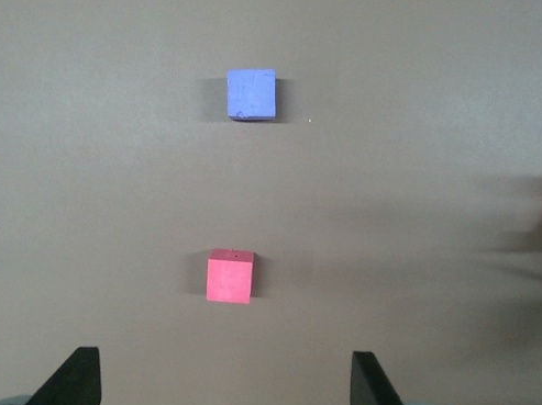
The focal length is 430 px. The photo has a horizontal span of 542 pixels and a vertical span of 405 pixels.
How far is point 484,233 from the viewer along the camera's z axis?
0.63m

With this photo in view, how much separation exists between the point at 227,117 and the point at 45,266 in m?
0.35

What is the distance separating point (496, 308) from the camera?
2.113ft

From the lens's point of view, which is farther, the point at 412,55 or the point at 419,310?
the point at 419,310

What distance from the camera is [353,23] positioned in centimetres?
59.2

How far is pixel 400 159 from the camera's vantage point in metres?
0.62

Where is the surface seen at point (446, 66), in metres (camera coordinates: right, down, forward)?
(0.242, -0.188, 0.601)

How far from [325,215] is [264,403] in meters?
0.31

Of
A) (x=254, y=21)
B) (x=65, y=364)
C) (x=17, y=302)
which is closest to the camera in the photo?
(x=65, y=364)

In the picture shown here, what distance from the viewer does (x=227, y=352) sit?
25.54 inches

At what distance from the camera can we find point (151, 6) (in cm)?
58.6

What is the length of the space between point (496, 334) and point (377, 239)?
236 millimetres

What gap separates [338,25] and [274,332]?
1.482ft

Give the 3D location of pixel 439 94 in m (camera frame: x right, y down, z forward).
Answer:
(0.234, -0.150, 0.605)

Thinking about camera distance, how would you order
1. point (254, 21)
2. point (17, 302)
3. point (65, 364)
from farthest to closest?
point (17, 302) → point (254, 21) → point (65, 364)

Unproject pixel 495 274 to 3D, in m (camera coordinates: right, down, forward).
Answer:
(0.331, 0.108, 0.638)

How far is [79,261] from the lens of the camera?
62.9 centimetres

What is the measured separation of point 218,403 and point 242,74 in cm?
49.7

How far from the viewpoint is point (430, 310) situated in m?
0.64

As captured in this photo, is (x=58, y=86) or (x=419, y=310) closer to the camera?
(x=58, y=86)

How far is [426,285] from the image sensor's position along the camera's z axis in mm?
639

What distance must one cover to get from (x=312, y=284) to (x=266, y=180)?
0.559 feet
